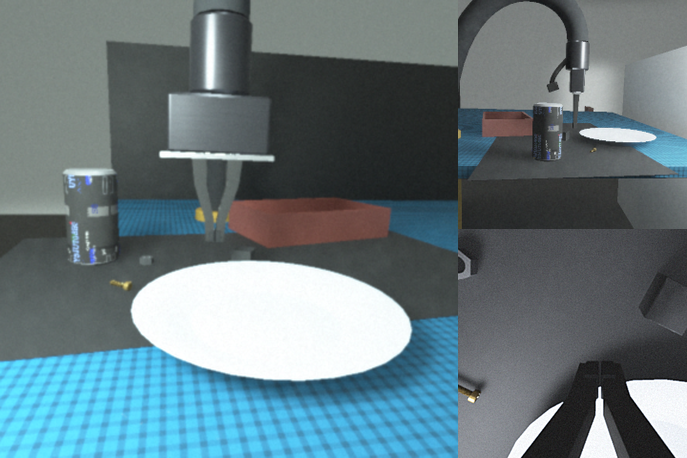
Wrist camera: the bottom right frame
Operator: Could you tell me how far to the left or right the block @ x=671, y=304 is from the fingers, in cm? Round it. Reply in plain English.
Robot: In the left-right direction, the block @ x=671, y=304 is displaced from the claw by 4cm right.
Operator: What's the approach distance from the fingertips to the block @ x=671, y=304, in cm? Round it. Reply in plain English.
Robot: The remaining forward travel before the fingers are even with the block @ x=671, y=304 is 2cm.
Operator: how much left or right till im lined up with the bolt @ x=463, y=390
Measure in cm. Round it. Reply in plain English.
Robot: To line the gripper up with the bolt @ x=463, y=390, it needs to move 10cm left.
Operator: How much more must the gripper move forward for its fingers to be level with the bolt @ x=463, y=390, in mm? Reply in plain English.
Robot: The remaining forward travel before the fingers are even with the bolt @ x=463, y=390 is 39mm.
